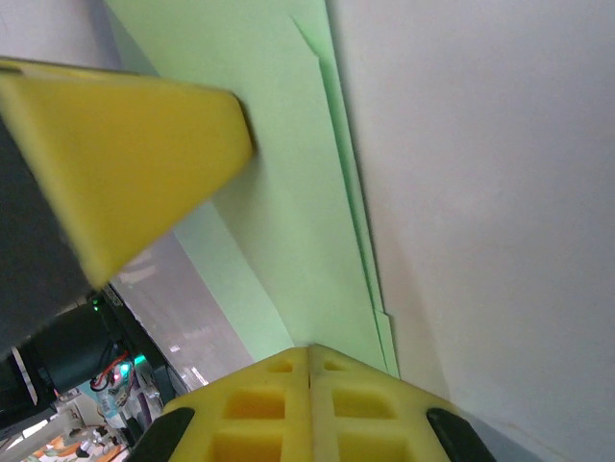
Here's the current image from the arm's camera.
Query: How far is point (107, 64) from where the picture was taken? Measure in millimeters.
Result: 131 mm
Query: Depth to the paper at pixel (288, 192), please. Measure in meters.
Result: 0.079 m
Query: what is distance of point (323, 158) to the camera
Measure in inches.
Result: 2.6 in
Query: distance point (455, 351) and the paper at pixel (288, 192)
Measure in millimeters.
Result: 43 mm
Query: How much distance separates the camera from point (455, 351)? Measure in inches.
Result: 2.4 in
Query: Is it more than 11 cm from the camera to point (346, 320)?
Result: no
